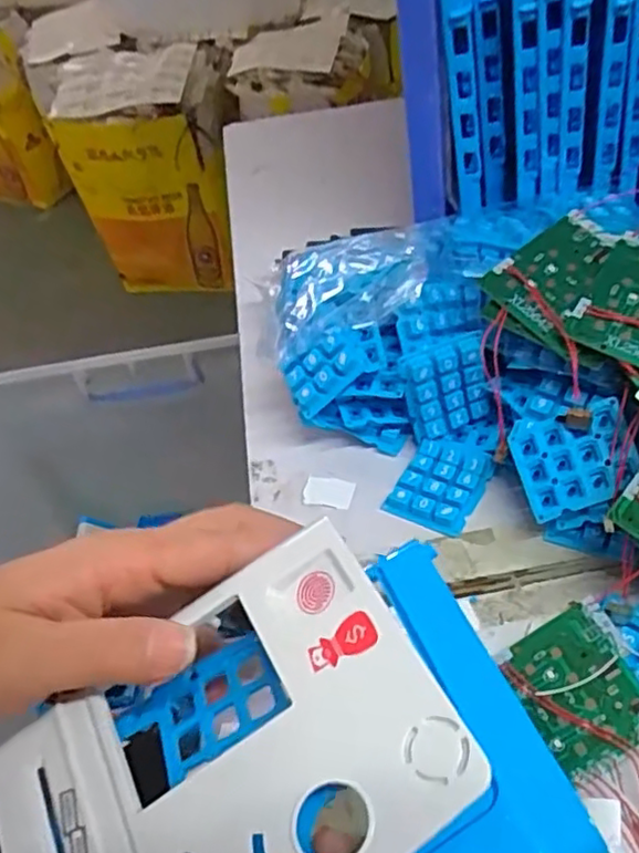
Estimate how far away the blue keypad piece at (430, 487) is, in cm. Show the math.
Edges: (467, 443), (418, 525)
Physical size ≈ 5.5 cm
Size in the image = √((467 - 418)² + (525 - 443)²) = 96 px
Focal length ≈ 700 px
Depth = focal length × physical size / size in the image = 700 × 5.5 / 96 = 40.1 cm
